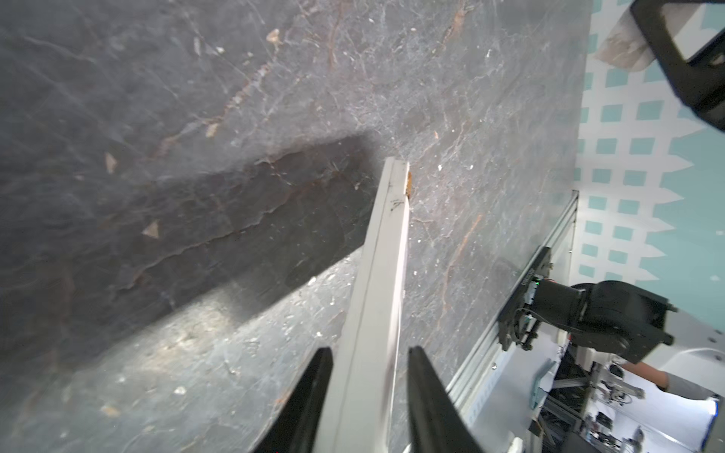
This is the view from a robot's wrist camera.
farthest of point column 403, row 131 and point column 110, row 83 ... Point column 403, row 131.
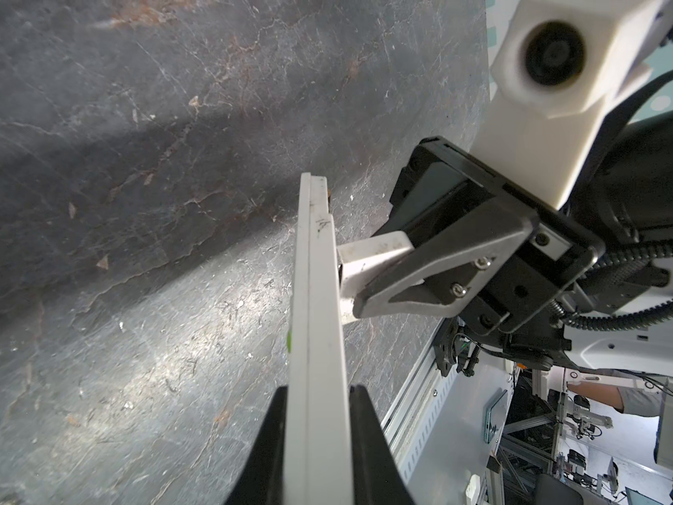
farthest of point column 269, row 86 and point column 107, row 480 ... Point column 269, row 86.
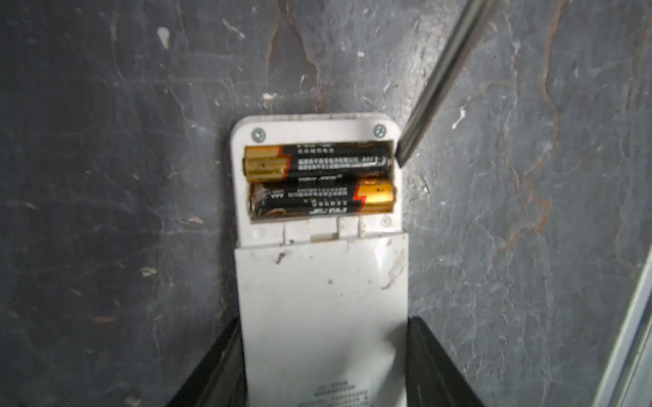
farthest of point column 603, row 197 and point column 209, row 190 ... Point column 603, row 197.
